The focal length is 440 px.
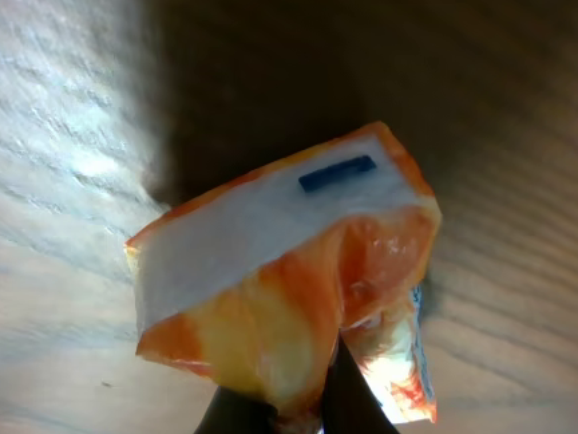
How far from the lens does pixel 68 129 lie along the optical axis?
73 mm

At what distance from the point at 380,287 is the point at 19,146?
67 millimetres

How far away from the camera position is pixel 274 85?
74 mm

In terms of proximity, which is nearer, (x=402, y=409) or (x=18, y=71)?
(x=18, y=71)

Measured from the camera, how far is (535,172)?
0.093 m

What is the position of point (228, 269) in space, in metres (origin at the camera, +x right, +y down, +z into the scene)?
(-0.009, 0.008, 0.066)

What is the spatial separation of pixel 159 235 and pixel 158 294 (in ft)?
0.040

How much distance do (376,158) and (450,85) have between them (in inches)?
0.83

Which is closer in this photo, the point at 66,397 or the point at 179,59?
the point at 179,59

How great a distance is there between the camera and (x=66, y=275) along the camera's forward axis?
0.303 feet

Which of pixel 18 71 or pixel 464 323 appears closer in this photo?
pixel 18 71

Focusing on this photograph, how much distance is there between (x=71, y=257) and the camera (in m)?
0.089

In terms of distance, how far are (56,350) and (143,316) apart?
0.174 feet

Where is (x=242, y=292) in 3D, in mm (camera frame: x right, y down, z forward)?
(-7, 11, 64)

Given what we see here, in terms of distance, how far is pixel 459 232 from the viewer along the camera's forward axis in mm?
101

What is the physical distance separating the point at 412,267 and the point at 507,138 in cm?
3.6

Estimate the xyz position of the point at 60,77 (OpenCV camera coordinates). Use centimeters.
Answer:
(-3.6, -2.2, 6.8)

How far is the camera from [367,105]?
3.10 inches

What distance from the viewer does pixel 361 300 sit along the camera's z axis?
7.5cm

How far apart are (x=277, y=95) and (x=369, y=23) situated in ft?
0.062

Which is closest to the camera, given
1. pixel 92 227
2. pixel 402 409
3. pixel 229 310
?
pixel 229 310

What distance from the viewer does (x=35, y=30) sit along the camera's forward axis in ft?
0.208

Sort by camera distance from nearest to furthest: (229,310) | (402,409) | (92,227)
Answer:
(229,310), (92,227), (402,409)
